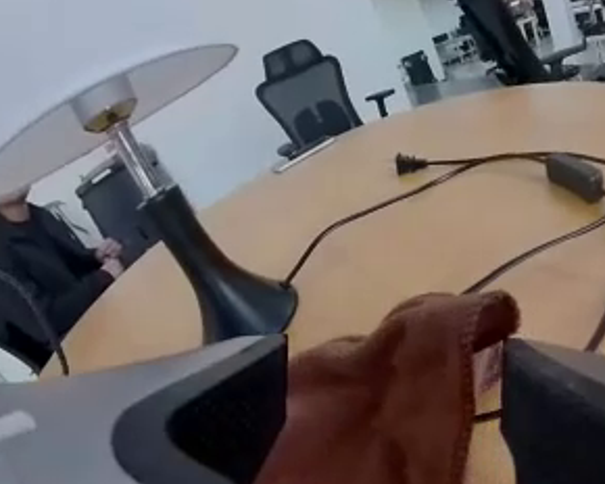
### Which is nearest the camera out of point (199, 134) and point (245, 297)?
point (245, 297)

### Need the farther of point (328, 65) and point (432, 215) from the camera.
point (328, 65)

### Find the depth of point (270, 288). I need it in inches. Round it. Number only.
11

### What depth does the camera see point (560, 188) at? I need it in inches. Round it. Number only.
8

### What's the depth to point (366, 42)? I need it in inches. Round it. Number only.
102

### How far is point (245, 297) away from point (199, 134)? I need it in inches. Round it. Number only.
96

